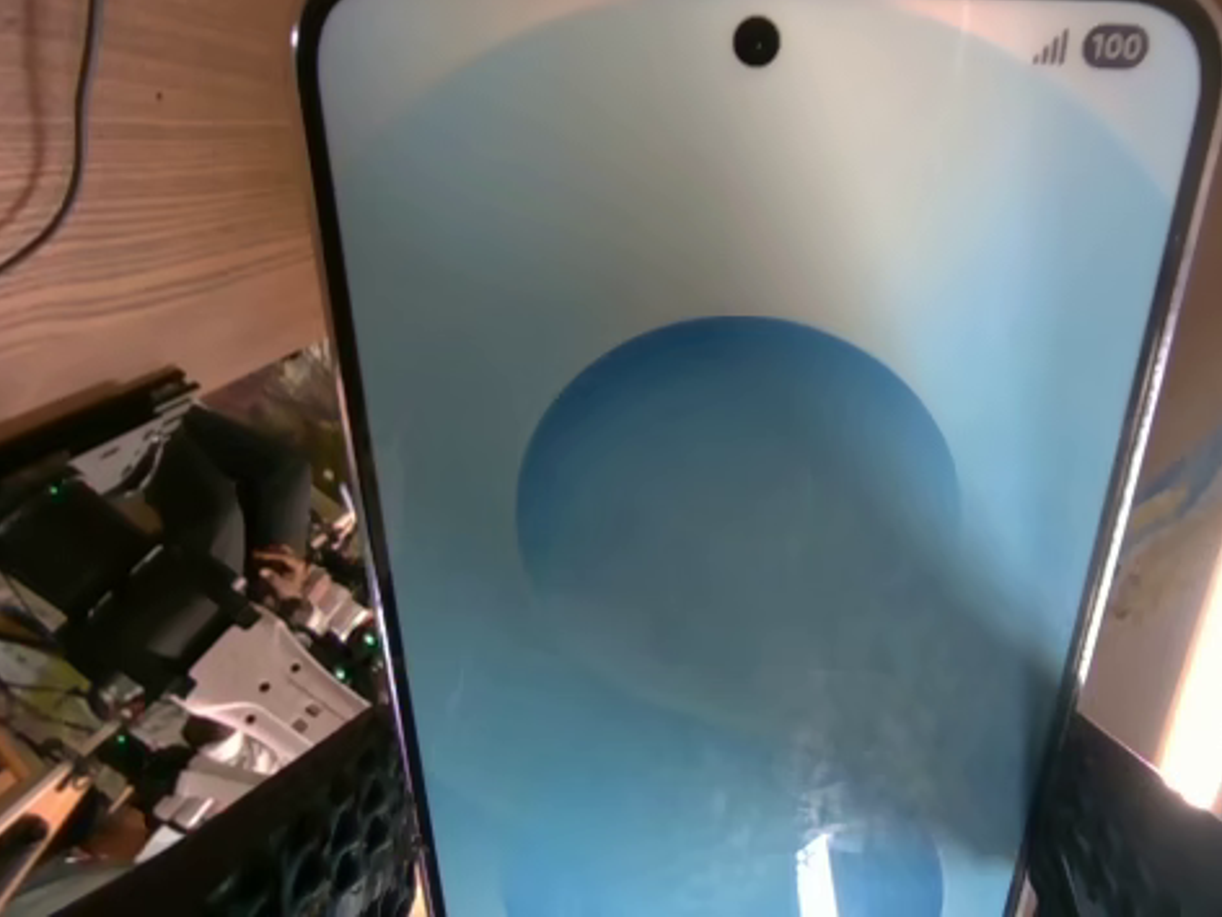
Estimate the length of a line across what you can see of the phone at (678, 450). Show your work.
Physical size ≈ 7.0 cm
Opposite edges: (353, 450), (1135, 450)
Size in pixels = 1135 − 353 = 782 px
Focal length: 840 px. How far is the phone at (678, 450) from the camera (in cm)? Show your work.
Distance from the camera = focal length × physical size ÷ size in pixels = 840 × 7.0 ÷ 782 = 7.5 cm
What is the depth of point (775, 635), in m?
0.083
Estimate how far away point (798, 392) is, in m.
0.073
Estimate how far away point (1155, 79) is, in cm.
6.3
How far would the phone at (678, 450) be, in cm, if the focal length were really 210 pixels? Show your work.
Distance from the camera = focal length × physical size ÷ size in pixels = 210 × 7.0 ÷ 782 = 1.9 cm
